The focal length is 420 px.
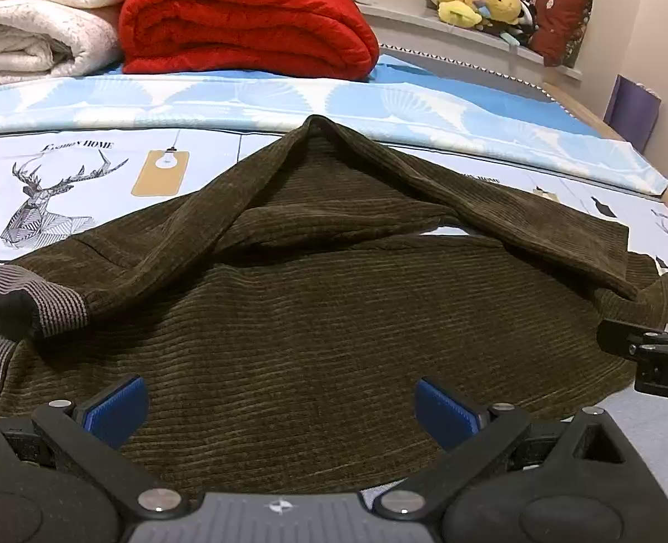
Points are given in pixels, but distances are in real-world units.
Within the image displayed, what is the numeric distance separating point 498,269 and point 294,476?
1.100ft

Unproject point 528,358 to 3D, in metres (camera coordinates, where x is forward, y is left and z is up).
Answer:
(0.367, -0.192, -0.083)

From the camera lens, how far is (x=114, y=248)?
336mm

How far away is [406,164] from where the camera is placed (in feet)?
1.82

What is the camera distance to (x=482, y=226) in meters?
0.50

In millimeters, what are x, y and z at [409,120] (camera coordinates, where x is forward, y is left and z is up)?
(774, -155, 297)

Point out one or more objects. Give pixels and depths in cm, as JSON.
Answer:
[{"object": "deer drawing", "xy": [45, 202], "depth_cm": 41.7}, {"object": "grey ribbed waistband", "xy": [16, 297], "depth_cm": 22.7}, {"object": "brown corduroy pants", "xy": [295, 308], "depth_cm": 36.1}]

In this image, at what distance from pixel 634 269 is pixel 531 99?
0.88 meters

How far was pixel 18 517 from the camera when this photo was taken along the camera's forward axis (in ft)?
0.14

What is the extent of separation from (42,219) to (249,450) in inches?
14.43

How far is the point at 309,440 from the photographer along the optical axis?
10.71 inches

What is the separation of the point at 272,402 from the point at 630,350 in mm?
241

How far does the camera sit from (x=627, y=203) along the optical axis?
0.76 meters

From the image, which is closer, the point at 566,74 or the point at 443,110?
the point at 443,110

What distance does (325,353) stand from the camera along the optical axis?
1.089ft

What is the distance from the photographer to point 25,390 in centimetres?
23.9

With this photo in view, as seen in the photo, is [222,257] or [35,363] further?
[222,257]

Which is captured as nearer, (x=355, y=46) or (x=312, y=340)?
(x=312, y=340)
